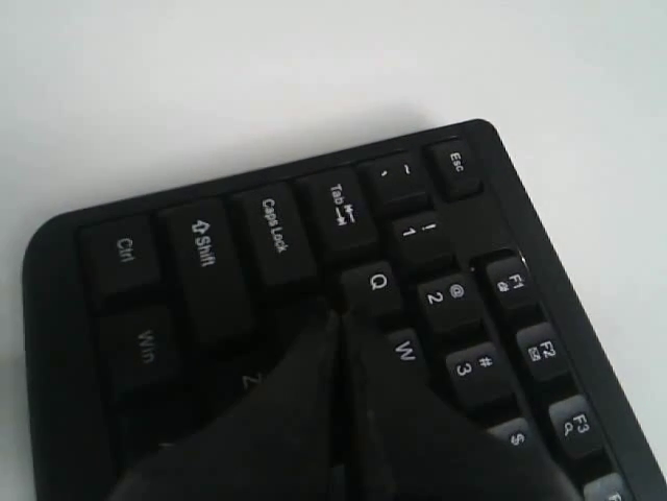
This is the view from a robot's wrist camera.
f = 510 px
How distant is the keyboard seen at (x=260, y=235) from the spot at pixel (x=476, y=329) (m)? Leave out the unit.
0.062
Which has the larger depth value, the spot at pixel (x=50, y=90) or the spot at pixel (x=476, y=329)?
spot at pixel (x=50, y=90)
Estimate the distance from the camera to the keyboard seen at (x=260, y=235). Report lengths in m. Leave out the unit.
0.135
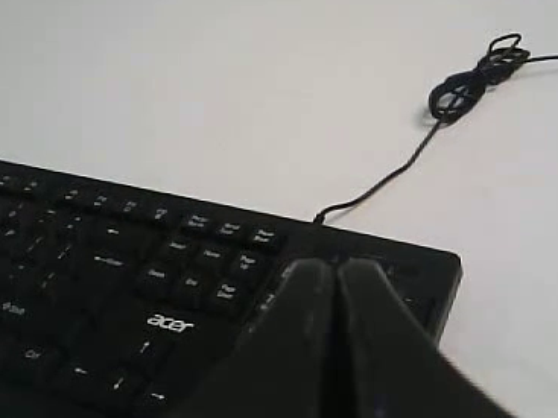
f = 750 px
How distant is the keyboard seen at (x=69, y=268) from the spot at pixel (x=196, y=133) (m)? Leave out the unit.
0.151
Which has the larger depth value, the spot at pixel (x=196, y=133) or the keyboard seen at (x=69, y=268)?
spot at pixel (x=196, y=133)
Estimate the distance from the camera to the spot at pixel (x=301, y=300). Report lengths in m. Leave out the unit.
0.100
